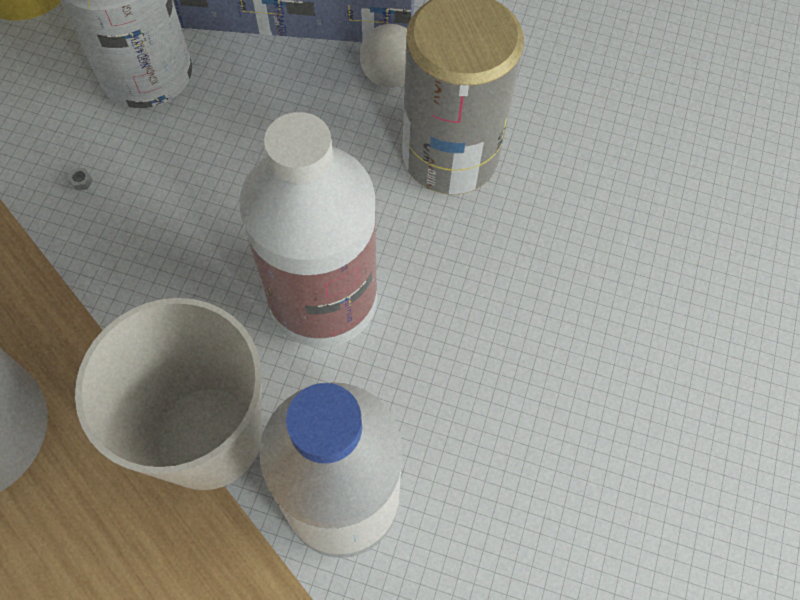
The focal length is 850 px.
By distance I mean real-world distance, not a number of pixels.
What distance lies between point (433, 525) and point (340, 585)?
0.06 metres

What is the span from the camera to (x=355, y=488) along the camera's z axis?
14.18 inches

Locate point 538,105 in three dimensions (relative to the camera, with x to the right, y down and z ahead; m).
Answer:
(0.098, -0.138, 0.601)

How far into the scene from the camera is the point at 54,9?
0.63 meters

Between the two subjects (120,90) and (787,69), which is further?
(787,69)

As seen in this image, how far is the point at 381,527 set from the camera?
1.427ft

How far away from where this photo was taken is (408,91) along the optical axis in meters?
0.50

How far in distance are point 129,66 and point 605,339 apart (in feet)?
1.15

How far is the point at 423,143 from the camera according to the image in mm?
524

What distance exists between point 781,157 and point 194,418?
42.9 centimetres

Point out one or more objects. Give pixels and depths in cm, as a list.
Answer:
- bottle [312,233]: 40.7 cm
- can [458,91]: 46.7 cm

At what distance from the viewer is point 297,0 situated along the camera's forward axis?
58.8 centimetres

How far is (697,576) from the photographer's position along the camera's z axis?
47.0 cm

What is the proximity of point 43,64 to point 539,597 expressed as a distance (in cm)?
49.2

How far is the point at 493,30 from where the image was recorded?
47.2 centimetres

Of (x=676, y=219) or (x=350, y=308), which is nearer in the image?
(x=350, y=308)

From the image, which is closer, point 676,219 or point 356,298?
point 356,298

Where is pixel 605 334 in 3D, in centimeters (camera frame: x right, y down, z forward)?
(12.8, 2.2, 52.9)
